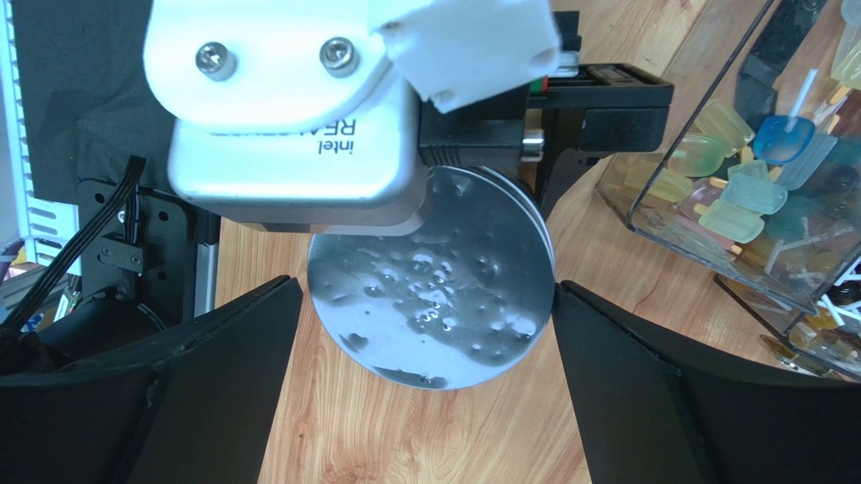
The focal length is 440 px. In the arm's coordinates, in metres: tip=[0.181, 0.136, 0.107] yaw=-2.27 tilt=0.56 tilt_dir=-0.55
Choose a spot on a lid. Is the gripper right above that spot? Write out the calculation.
Lid: pixel (435, 277)
Spot straight below the gripper: (423, 290)
Offset right in the image ≈ 0.005 m
Offset up in the image ≈ 0.007 m
Image right, in the arm's axes = (cos(yaw), sin(yaw)) = (cos(-2.27), sin(-2.27)) = (-0.644, -0.765)
Image up, in the arm's axes = (-sin(yaw), cos(yaw)) = (0.765, -0.644)
Move = offset right × image right + offset up × image up = 0.005 × (-0.644, -0.765) + 0.007 × (0.765, -0.644) = (0.002, -0.008) m
Target = tip + move = (0.181, 0.136) + (0.002, -0.008) = (0.183, 0.128) m
Distance to move = √(0.002² + (-0.008)²) = 0.008 m
Lined up (within 0.02 m)? 0.008 < 0.02, so yes
